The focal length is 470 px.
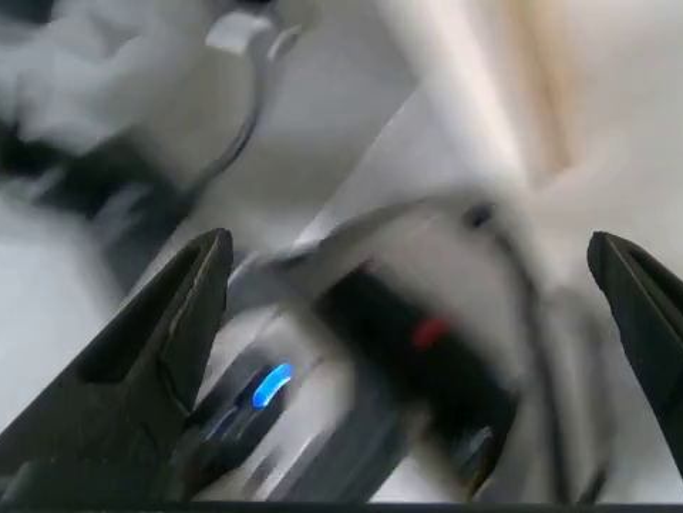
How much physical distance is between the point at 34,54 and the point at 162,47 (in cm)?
14.4

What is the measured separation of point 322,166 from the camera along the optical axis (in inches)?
36.51

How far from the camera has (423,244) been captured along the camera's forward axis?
25.66 inches

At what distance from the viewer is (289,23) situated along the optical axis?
71.2 centimetres

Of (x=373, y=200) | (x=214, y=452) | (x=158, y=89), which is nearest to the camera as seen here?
(x=214, y=452)

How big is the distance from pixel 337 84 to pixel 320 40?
91mm

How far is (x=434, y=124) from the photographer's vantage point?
92.8cm

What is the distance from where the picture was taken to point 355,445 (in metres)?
0.500

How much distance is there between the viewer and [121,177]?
0.598m

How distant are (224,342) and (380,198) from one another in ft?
1.804

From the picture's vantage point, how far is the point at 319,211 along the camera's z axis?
3.312 ft

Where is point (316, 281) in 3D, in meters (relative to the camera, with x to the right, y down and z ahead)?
(-0.033, 0.038, 0.707)

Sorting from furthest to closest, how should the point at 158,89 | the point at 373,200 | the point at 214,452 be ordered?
1. the point at 373,200
2. the point at 158,89
3. the point at 214,452

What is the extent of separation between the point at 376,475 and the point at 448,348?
18.7cm

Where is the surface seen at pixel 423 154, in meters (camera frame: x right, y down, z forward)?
(0.168, -0.204, 0.929)

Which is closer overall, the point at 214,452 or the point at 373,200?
the point at 214,452

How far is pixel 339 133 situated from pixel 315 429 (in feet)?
1.895

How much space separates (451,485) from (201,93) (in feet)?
2.063

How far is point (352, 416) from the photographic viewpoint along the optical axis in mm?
504

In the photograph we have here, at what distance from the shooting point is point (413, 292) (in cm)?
63.1

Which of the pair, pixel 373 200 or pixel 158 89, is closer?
pixel 158 89

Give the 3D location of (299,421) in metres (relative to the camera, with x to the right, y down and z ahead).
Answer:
(-0.042, 0.173, 0.496)
